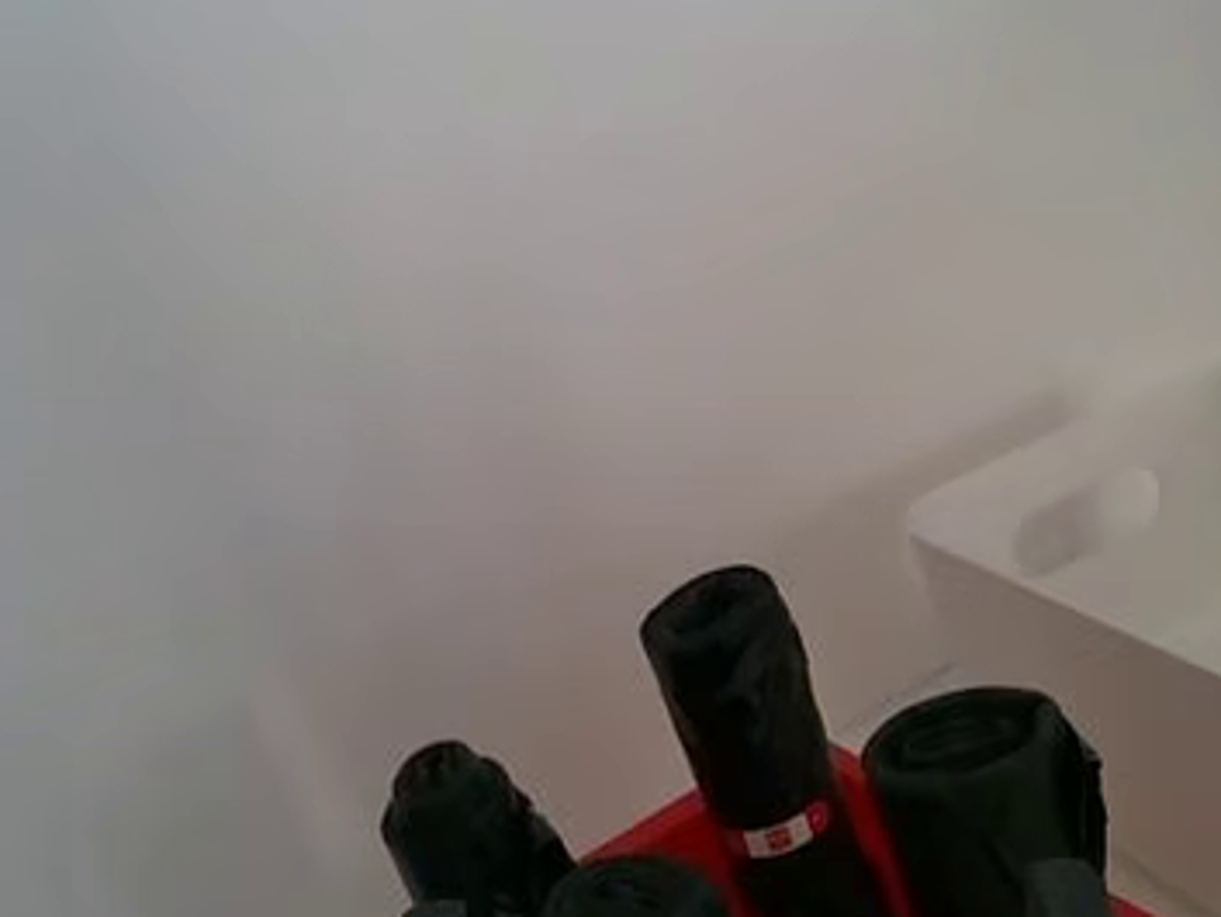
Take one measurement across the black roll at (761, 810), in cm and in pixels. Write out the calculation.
Physical size ≈ 3.9 cm
Edge pixels: (720, 826), (836, 782)
Apparent size = √((836 − 720)² + (826 − 782)²) = 124 px
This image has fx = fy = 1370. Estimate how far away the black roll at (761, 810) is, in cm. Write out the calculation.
Distance = focal length × physical size ÷ apparent size = 1370 × 3.9 ÷ 124 = 43.1 cm
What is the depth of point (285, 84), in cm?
47.3
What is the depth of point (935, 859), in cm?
30.6
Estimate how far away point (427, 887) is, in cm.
36.1
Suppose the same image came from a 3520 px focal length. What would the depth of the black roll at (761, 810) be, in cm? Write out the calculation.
Distance = focal length × physical size ÷ apparent size = 3520 × 3.9 ÷ 124 = 110.7 cm
